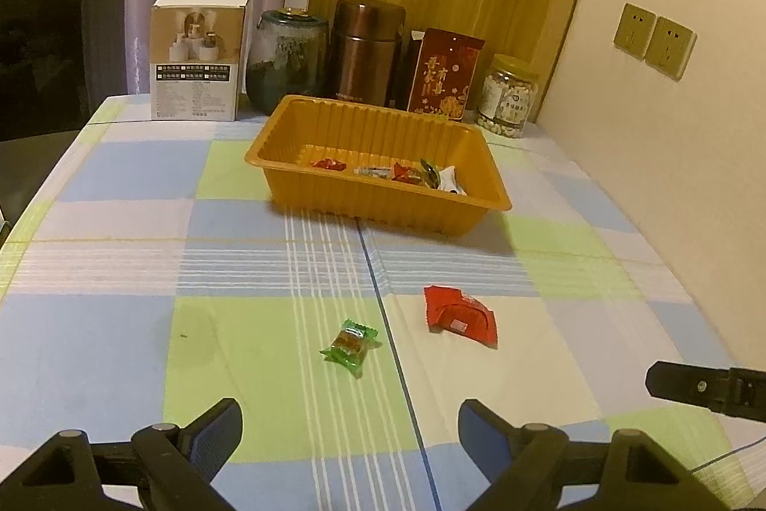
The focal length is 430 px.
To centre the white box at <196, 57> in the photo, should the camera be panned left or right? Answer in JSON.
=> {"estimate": "left"}
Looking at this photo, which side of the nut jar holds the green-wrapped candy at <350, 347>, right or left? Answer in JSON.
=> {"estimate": "left"}
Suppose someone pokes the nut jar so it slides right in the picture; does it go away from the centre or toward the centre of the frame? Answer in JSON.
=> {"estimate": "away from the centre"}
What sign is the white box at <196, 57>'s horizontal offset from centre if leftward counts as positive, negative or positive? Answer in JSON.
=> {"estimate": "positive"}
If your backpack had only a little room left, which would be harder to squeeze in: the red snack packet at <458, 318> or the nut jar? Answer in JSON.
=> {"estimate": "the nut jar"}
